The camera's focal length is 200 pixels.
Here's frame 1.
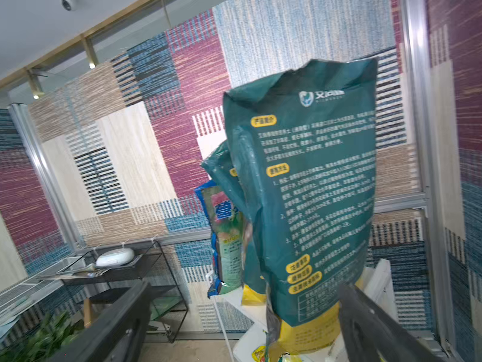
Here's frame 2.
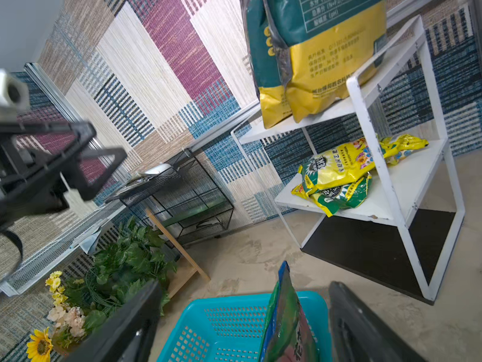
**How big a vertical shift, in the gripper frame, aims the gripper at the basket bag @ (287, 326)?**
Down 14.5 centimeters.

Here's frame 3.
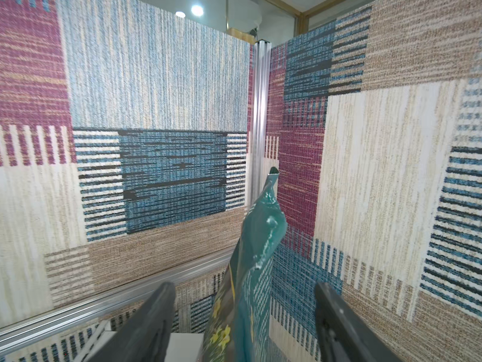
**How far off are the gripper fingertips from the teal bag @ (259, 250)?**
2.9 centimeters.

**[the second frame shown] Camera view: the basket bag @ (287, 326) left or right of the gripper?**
Right.

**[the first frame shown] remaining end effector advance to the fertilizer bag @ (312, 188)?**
13.4 centimeters.

